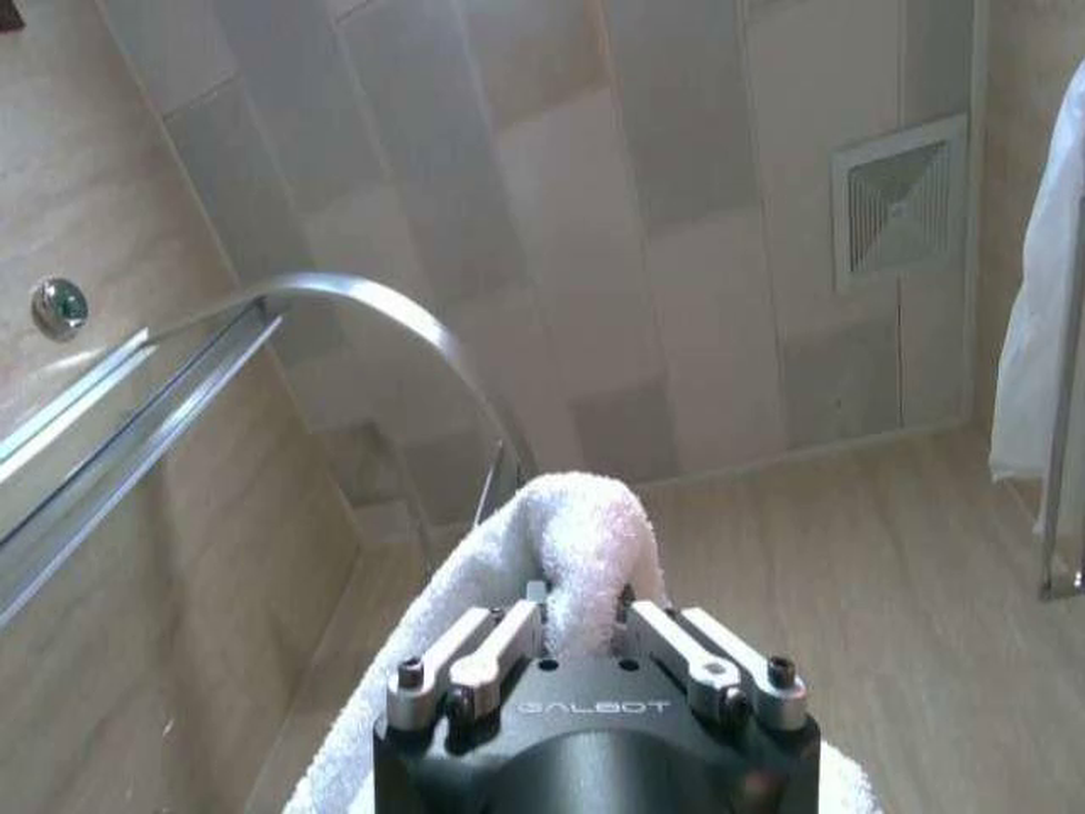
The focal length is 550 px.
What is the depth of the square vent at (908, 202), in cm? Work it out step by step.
Actual size: about 29.2 cm
Edge pixels: (835, 205), (963, 201)
Size in pixels = sqrt((963 - 835)^2 + (205 - 201)^2) = 128 px
Depth = focal length * actual size / size in pixels = 550 * 29.2 / 128 = 125.5 cm
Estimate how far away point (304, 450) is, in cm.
187.6
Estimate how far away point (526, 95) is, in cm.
137.4
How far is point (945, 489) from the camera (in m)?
1.429
